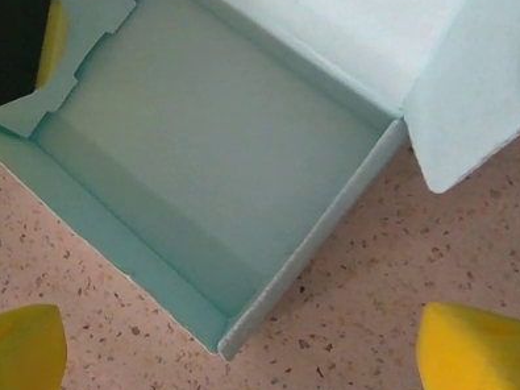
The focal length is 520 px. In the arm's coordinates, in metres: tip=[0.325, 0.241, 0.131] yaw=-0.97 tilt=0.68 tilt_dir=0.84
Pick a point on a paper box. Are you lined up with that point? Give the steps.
Paper box: at (217, 173)
Going straight down, the gripper lands at: (295, 282)
Gap right in the image ≈ -0.032 m
Gap up in the image ≈ 0.045 m
Image right, in the arm's axes = (cos(yaw), sin(yaw)) = (cos(-0.97), sin(-0.97)) = (0.565, -0.825)
Image up, in the arm's axes = (-sin(yaw), cos(yaw)) = (0.825, 0.565)
Move = gap right × image right + gap up × image up = -0.032 × (0.565, -0.825) + 0.045 × (0.825, 0.565) = (0.019, 0.052) m
New position = tip + move = (0.325, 0.241) + (0.019, 0.052) = (0.344, 0.293) m
Length of the move = √(0.019² + 0.052²) = 0.055 m
Lined up (within 0.02 m)? 0.055 ≥ 0.02, so no
